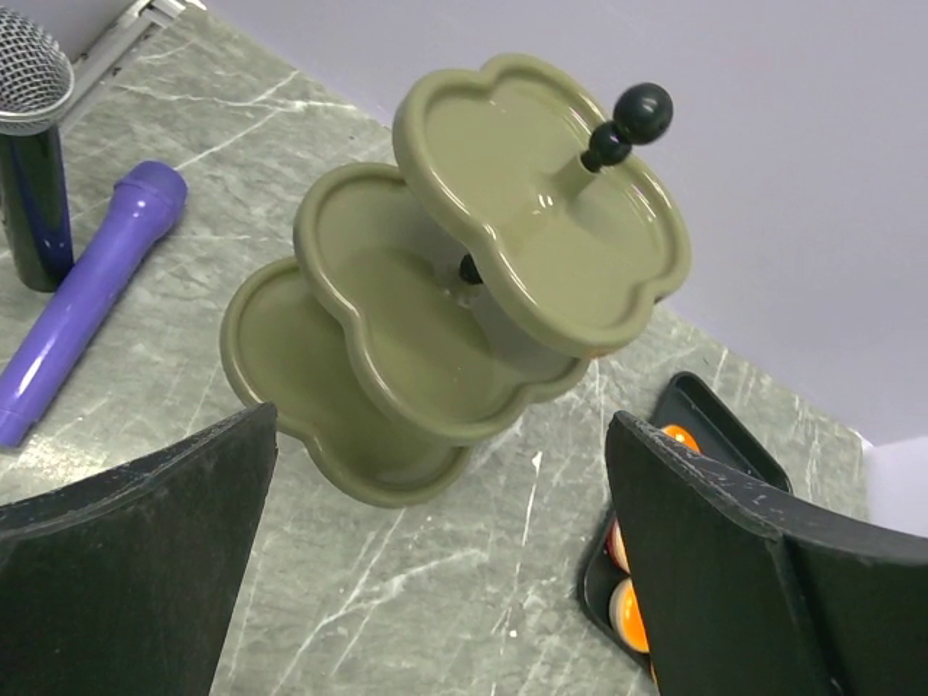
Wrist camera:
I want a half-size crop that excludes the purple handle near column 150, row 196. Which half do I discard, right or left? Left
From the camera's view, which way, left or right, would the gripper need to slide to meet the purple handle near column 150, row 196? Left
